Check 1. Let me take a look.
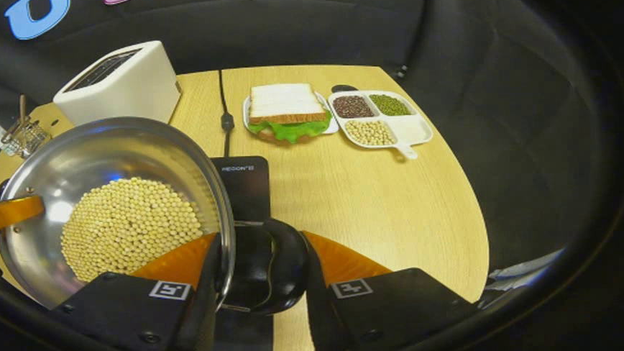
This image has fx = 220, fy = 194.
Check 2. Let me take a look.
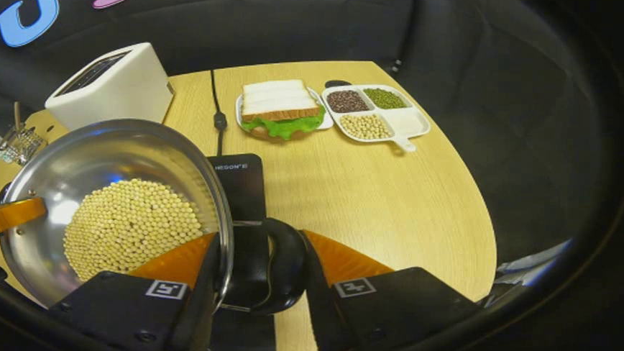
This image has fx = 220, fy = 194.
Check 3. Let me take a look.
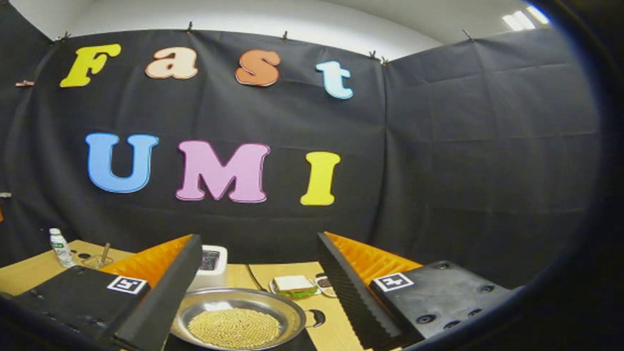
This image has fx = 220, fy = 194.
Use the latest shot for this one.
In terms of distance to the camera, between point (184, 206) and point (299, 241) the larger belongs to point (299, 241).
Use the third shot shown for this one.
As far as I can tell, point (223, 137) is 697 mm from the camera.
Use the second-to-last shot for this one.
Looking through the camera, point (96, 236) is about 118 mm away.
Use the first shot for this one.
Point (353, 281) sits 75 mm from the camera.
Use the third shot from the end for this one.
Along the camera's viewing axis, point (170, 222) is 153 mm out.
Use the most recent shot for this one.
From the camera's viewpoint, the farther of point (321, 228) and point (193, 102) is point (321, 228).
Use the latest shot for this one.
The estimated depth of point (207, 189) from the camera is 689 mm.
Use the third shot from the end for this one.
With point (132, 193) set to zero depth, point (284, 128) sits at 127 mm.
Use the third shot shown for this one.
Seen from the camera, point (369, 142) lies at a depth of 951 mm.
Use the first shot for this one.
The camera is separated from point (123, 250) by 122 mm.
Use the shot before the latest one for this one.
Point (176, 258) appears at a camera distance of 88 mm.
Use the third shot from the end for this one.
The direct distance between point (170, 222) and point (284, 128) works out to 194 mm.
